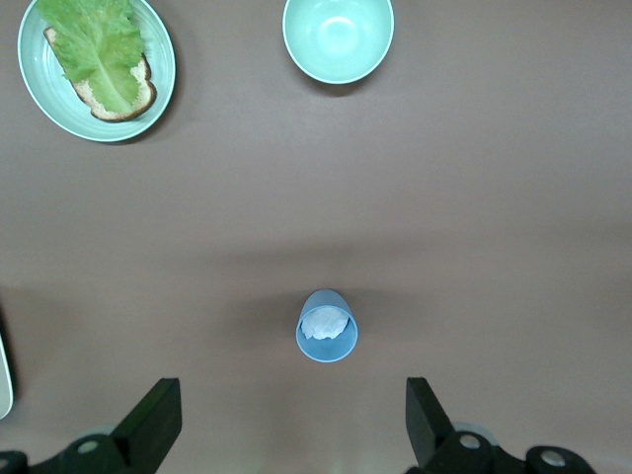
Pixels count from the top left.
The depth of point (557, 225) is 567 millimetres.
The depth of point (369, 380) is 618 millimetres.
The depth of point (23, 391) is 616 millimetres.
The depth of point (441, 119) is 534 millimetres.
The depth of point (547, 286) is 586 millimetres.
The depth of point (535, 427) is 638 millimetres.
